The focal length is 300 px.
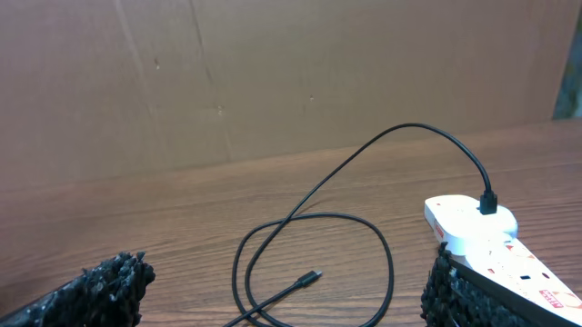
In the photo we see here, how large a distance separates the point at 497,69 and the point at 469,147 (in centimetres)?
16.1

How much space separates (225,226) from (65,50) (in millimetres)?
486

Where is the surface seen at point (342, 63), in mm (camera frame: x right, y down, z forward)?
(103, -189, 559)

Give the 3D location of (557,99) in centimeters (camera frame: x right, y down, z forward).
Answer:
(52.6, -12.3, 57.0)

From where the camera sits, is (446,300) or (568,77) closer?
(446,300)

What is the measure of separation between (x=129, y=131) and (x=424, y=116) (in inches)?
24.55

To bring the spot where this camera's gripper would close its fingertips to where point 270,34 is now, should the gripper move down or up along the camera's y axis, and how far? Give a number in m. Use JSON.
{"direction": "up", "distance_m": 0.272}

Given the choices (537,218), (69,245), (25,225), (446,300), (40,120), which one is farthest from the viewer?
(40,120)

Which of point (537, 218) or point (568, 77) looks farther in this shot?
point (568, 77)

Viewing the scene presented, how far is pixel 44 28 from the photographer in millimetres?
559

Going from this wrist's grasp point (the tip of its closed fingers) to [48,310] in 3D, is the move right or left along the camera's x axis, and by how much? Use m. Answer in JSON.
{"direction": "left", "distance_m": 0.049}

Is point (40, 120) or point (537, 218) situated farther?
point (40, 120)

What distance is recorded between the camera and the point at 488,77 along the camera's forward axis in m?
0.558

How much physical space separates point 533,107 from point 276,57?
516 millimetres

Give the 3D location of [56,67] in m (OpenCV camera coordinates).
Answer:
(-0.466, -0.191, 0.589)

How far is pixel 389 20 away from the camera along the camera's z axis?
1.718 feet

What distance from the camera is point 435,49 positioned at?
1.776 feet

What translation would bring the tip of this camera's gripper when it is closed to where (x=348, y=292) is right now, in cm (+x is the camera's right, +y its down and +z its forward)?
(6.3, 9.9, 20.8)

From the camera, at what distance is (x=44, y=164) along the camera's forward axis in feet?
2.242

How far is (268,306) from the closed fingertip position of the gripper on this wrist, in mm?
237

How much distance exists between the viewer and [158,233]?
44.9 cm

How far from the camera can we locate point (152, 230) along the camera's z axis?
1.516 ft

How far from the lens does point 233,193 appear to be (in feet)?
1.720

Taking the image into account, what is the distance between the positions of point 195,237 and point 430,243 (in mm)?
313

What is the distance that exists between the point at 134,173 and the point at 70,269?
0.307 m

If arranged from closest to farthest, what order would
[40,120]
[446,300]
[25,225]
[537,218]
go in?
1. [446,300]
2. [537,218]
3. [25,225]
4. [40,120]

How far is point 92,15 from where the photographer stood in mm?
546
